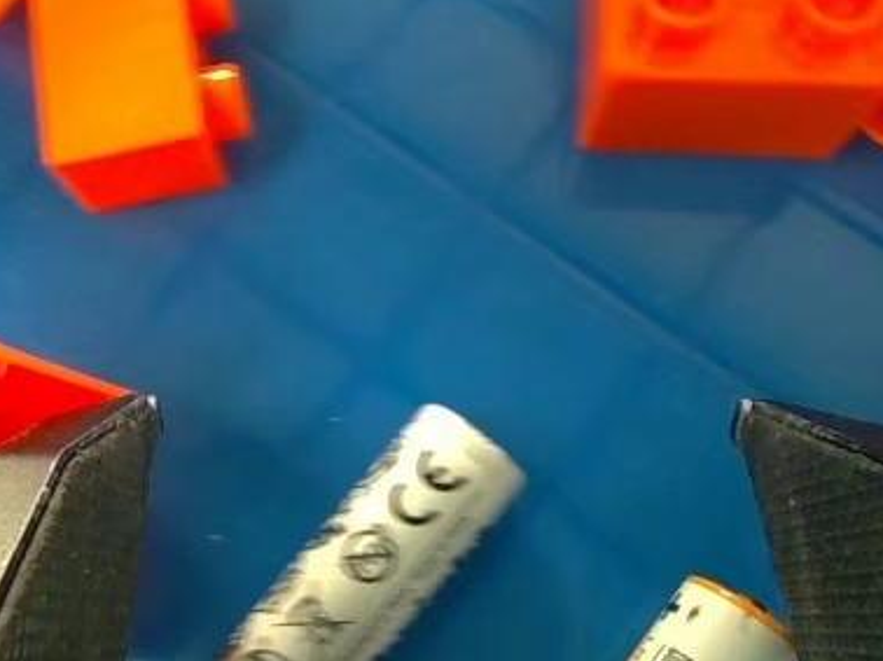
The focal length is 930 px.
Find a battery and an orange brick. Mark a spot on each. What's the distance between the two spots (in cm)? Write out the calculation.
Battery: pixel (307, 645), depth ~ 10.0 cm
Orange brick: pixel (134, 113), depth ~ 11.6 cm
Gap in the image plane ~ 6.6 cm
Depth gap = 11.6 - 10.0 = 1.6 cm
Total distance = sqrt(gap in the image plane**2 + depth gap**2) = sqrt(6.6**2 + 1.6**2) = 6.8 cm
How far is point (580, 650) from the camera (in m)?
0.108
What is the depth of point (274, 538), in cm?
11.4
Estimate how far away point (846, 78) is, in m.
0.099
